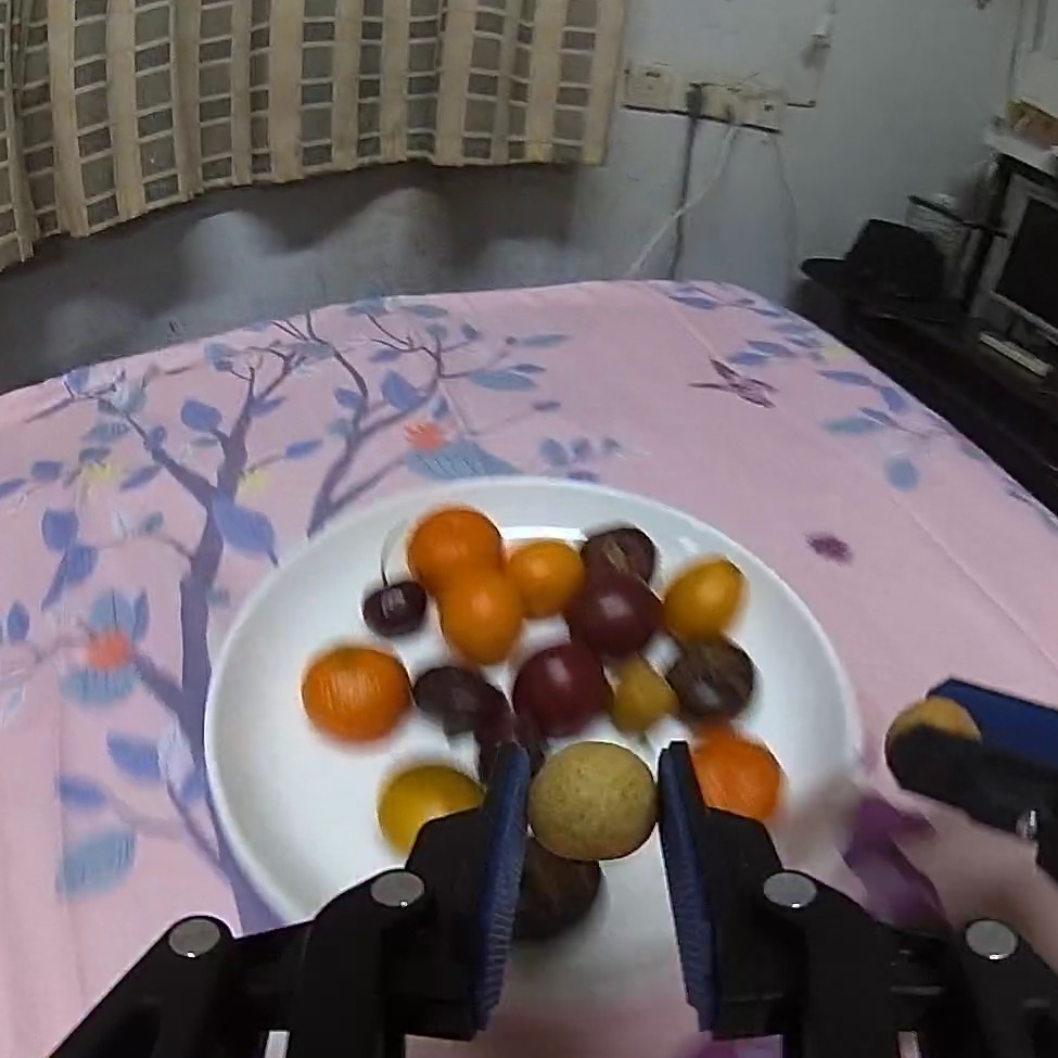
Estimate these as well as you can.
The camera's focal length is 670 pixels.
depth of the white plate: 22.5 cm.
point-to-point distance the dark fruit located at (559,687)–the white plate located at (294,794): 10.9 cm.
the dark fruit located at (559,687) physical width: 3.5 cm.
